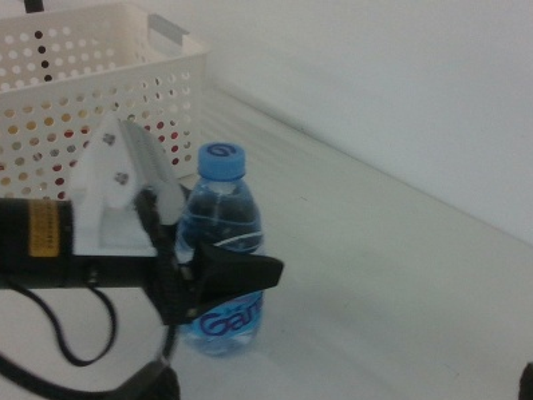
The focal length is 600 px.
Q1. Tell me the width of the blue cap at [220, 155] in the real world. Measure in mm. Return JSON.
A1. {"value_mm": 29}

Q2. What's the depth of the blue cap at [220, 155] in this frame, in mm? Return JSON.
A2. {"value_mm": 394}

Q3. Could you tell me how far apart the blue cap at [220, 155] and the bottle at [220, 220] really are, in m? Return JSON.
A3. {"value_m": 0.043}

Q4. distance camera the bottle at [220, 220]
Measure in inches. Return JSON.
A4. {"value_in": 15.9}

